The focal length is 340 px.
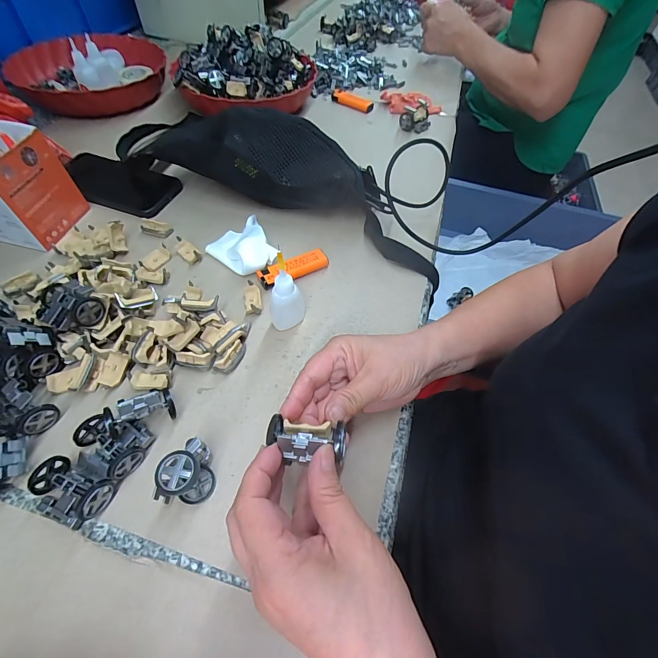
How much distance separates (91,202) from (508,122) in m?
0.829

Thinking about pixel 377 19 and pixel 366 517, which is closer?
pixel 366 517

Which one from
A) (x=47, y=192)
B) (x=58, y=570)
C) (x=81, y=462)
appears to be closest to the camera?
(x=58, y=570)

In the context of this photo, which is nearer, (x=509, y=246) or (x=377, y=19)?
(x=509, y=246)

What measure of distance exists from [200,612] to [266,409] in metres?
0.141

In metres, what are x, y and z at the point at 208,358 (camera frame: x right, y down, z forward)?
(-0.111, 0.027, 0.314)

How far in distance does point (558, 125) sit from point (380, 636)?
94.3cm

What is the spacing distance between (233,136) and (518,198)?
2.110 feet

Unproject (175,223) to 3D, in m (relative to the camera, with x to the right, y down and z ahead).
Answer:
(-0.200, -0.137, 0.445)

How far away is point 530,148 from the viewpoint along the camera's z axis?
2.484 feet

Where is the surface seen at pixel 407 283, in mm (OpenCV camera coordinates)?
(91, -52, 393)

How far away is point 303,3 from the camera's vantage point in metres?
0.944

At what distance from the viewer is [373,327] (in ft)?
1.167

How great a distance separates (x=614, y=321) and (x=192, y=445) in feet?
0.894

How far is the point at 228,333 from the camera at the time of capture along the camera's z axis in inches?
12.38

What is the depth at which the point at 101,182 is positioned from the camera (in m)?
0.480

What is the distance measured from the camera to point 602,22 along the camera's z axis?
0.563m

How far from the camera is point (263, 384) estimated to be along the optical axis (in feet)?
1.033

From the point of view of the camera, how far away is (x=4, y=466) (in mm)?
257

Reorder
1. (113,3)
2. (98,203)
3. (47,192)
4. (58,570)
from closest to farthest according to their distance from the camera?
(58,570) < (47,192) < (98,203) < (113,3)

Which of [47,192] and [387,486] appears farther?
[47,192]

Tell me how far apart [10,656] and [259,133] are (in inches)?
19.19

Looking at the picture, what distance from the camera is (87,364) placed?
0.298 meters
